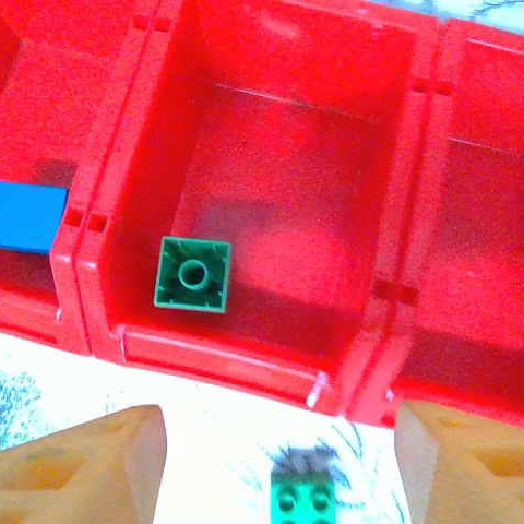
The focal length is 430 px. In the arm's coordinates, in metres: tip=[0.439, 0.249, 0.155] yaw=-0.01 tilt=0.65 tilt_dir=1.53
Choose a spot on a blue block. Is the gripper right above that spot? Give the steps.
Blue block: at (23, 215)
Spot straight below the gripper: (275, 388)
Error right in the picture ≈ -0.122 m
Error up in the picture ≈ 0.084 m
Picture right, in the arm's axes = (cos(yaw), sin(yaw)) = (cos(-0.01), sin(-0.01)) = (1.000, -0.010)
Picture up, in the arm's axes = (-sin(yaw), cos(yaw)) = (0.010, 1.000)
Move = error right × picture right + error up × picture up = -0.122 × (1.000, -0.010) + 0.084 × (0.010, 1.000) = (-0.121, 0.085) m
New position = tip + move = (0.439, 0.249) + (-0.121, 0.085) = (0.318, 0.334) m
Length of the move = √((-0.121)² + 0.085²) = 0.148 m
Lined up (within 0.02 m)? 0.148 ≥ 0.02, so no
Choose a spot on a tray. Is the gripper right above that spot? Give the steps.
Tray: at (229, 357)
Spot straight below the gripper: (275, 388)
Error right in the picture ≈ -0.020 m
Error up in the picture ≈ 0.014 m
Picture right, in the arm's axes = (cos(yaw), sin(yaw)) = (cos(-0.01), sin(-0.01)) = (1.000, -0.010)
Picture up, in the arm's axes = (-sin(yaw), cos(yaw)) = (0.010, 1.000)
Move = error right × picture right + error up × picture up = -0.020 × (1.000, -0.010) + 0.014 × (0.010, 1.000) = (-0.020, 0.014) m
New position = tip + move = (0.439, 0.249) + (-0.020, 0.014) = (0.419, 0.263) m
Length of the move = √((-0.020)² + 0.014²) = 0.024 m
Lined up (within 0.02 m)? 0.024 ≥ 0.02, so no
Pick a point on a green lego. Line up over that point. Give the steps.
Green lego: at (302, 499)
Spot straight below the gripper: (275, 388)
Error right in the picture ≈ 0.013 m
Error up in the picture ≈ -0.054 m
Picture right, in the arm's axes = (cos(yaw), sin(yaw)) = (cos(-0.01), sin(-0.01)) = (1.000, -0.010)
Picture up, in the arm's axes = (-sin(yaw), cos(yaw)) = (0.010, 1.000)
Move = error right × picture right + error up × picture up = 0.013 × (1.000, -0.010) + (-0.054) × (0.010, 1.000) = (0.012, -0.054) m
New position = tip + move = (0.439, 0.249) + (0.012, -0.054) = (0.451, 0.195) m
Length of the move = √(0.012² + (-0.054)²) = 0.055 m
Already lined up (within 0.02 m)? 0.055 ≥ 0.02, so no
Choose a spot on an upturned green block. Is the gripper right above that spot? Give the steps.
Upturned green block: at (192, 274)
Spot straight below the gripper: (275, 388)
Error right in the picture ≈ -0.038 m
Error up in the picture ≈ 0.053 m
Picture right, in the arm's axes = (cos(yaw), sin(yaw)) = (cos(-0.01), sin(-0.01)) = (1.000, -0.010)
Picture up, in the arm's axes = (-sin(yaw), cos(yaw)) = (0.010, 1.000)
Move = error right × picture right + error up × picture up = -0.038 × (1.000, -0.010) + 0.053 × (0.010, 1.000) = (-0.037, 0.053) m
New position = tip + move = (0.439, 0.249) + (-0.037, 0.053) = (0.402, 0.302) m
Length of the move = √((-0.037)² + 0.053²) = 0.065 m
Lined up (within 0.02 m)? 0.065 ≥ 0.02, so no
